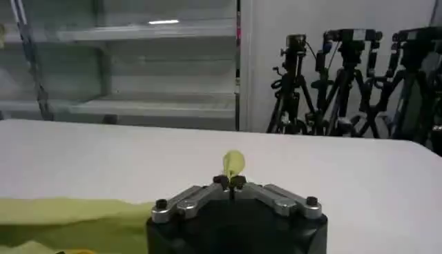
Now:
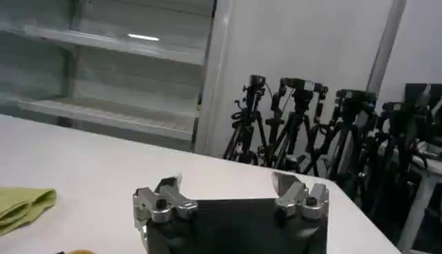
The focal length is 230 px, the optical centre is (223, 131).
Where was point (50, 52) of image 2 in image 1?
[84, 53]
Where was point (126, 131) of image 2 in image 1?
[168, 118]
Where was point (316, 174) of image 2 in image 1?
[376, 135]
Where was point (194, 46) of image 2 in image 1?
[222, 17]
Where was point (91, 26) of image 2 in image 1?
[115, 19]
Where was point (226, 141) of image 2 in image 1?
[270, 113]
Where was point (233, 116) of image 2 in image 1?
[273, 86]
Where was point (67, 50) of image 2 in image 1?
[98, 48]
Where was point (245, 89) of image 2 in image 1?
[283, 53]
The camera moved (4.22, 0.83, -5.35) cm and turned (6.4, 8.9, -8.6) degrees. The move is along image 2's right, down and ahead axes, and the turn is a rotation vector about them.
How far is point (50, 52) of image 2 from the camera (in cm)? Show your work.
Same point in image 1: (84, 53)
Lens distortion: small
Without the rotation = (84, 53) rotated by (-6.4, -8.9, 8.6) degrees = (50, 50)
Disparity in y = 50 - 52 = -2 px, too small to triangulate
Estimated depth ≈ 128.6 cm
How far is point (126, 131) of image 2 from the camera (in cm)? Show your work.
Same point in image 1: (168, 118)
Lens distortion: small
Without the rotation = (168, 118) rotated by (-6.4, -8.9, 8.6) degrees = (129, 132)
Disparity in x = 129 - 126 = 3 px, too small to triangulate
Estimated depth ≈ 146.0 cm
